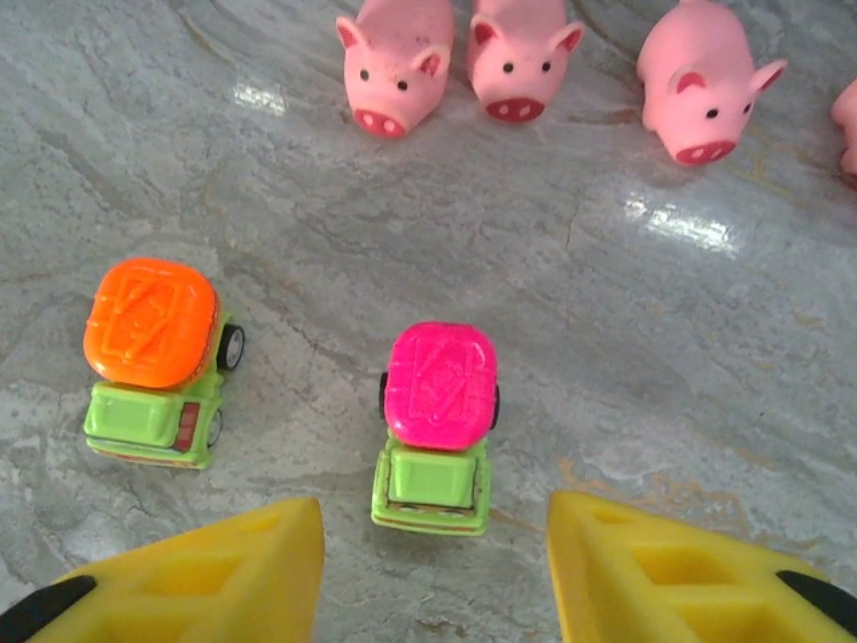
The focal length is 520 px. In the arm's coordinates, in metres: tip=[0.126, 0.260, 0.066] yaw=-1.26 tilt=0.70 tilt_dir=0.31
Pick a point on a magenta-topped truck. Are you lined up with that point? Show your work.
Magenta-topped truck: at (438, 429)
Going straight down, the gripper lands at: (436, 508)
Offset right in the image: about 0.001 m
Offset up in the image: about 0.017 m
Image right, in the arm's axes = (cos(yaw), sin(yaw)) = (cos(-1.26), sin(-1.26)) = (0.306, -0.952)
Image up, in the arm's axes = (-sin(yaw), cos(yaw)) = (0.952, 0.306)
Move = offset right * image right + offset up * image up = 0.001 * (0.306, -0.952) + 0.017 * (0.952, 0.306) = (0.016, 0.004) m
Goal = tip + move = (0.126, 0.260) + (0.016, 0.004) = (0.142, 0.264) m
Length of the move = sqrt(0.016^2 + 0.004^2) = 0.016 m
Lined up (within 0.02 m)? 0.016 < 0.02, so yes
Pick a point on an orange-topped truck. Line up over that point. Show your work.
Orange-topped truck: at (151, 355)
Going straight down, the gripper lands at: (436, 508)
Offset right in the image: about -0.061 m
Offset up in the image: about 0.034 m
Image right, in the arm's axes = (cos(yaw), sin(yaw)) = (cos(-1.26), sin(-1.26)) = (0.306, -0.952)
Image up, in the arm's axes = (-sin(yaw), cos(yaw)) = (0.952, 0.306)
Move = offset right * image right + offset up * image up = -0.061 * (0.306, -0.952) + 0.034 * (0.952, 0.306) = (0.014, 0.068) m
Goal = tip + move = (0.126, 0.260) + (0.014, 0.068) = (0.140, 0.328) m
Length of the move = sqrt(0.014^2 + 0.068^2) = 0.069 m
Lined up before moving (within 0.02 m)? 0.069 >= 0.02, so no
